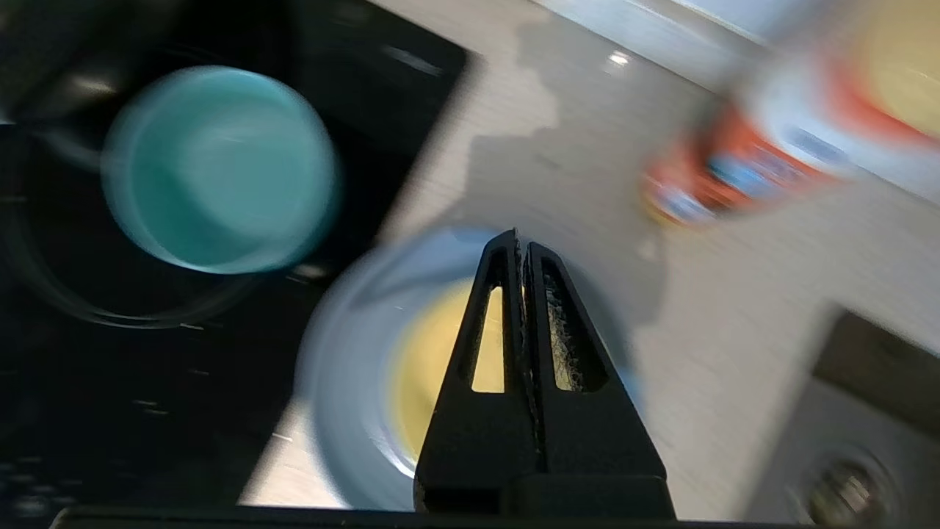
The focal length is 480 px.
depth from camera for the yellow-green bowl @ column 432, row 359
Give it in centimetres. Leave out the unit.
28.9
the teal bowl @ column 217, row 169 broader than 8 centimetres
Yes.
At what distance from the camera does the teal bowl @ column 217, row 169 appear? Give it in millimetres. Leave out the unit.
289
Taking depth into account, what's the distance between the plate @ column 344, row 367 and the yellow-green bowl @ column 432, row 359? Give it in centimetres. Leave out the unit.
5.5
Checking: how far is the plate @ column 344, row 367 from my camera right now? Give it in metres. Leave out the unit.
0.293
